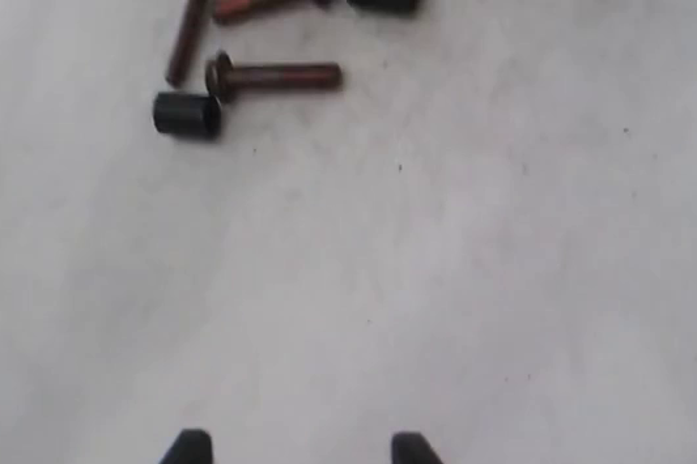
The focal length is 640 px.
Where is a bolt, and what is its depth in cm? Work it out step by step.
Location: (228, 79)
Edge pixels: (205, 74), (336, 88)
Size in the image = √((336 - 205)² + (88 - 74)²) = 132 px
True size ≈ 5.6 cm
Distance = focal length × true size / size in the image = 640 × 5.6 / 132 = 27.2 cm
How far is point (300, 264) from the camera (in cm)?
25.6
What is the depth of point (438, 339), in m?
0.234
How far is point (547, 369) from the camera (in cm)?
22.0
